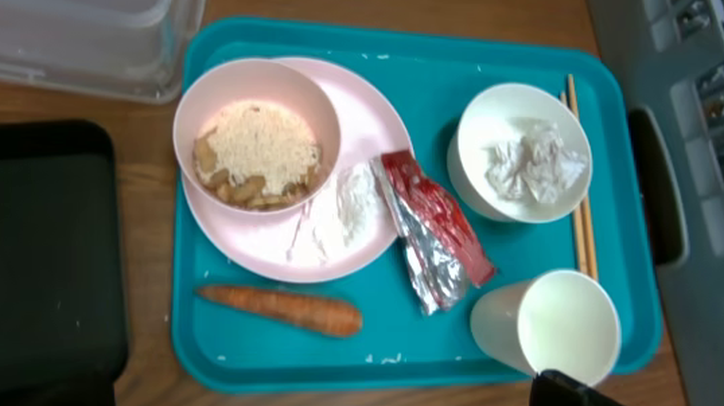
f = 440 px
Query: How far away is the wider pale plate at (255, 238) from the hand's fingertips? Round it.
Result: 25 centimeters
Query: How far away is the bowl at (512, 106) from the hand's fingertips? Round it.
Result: 36 centimeters
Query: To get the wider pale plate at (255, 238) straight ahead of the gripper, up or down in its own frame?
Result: down
